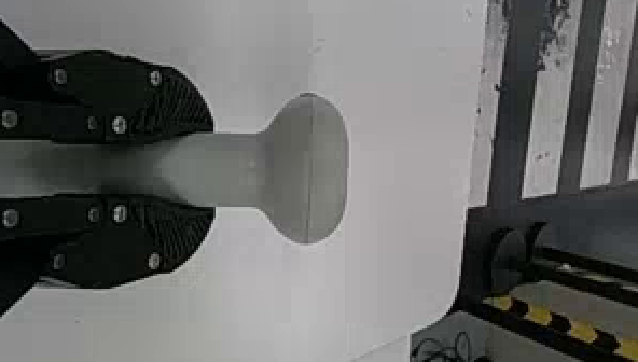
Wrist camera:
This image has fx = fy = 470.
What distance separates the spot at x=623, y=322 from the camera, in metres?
roughly 1.955 metres
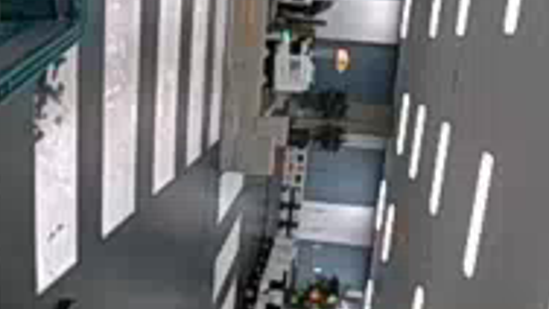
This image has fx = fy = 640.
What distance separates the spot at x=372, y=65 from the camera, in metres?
roughly 14.272 metres
